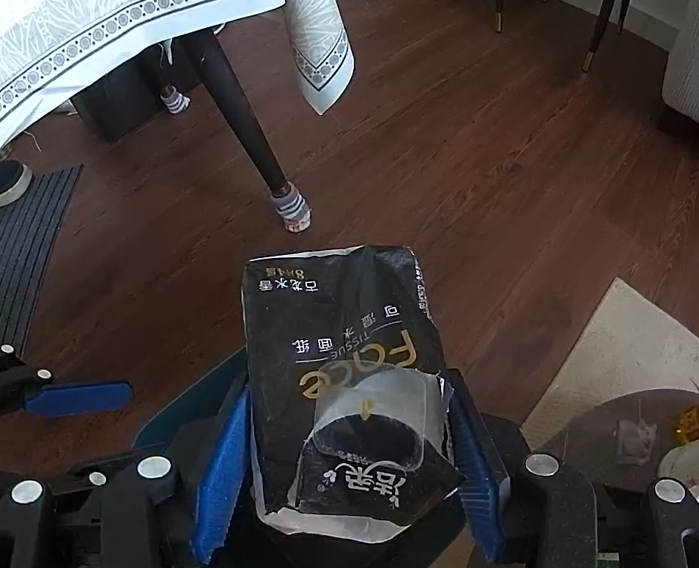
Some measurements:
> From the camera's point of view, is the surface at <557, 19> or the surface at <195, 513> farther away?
the surface at <557, 19>
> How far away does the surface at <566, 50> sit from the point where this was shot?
108.8 centimetres
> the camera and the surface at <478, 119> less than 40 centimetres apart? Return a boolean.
false
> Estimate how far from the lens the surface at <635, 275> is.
68.4 centimetres
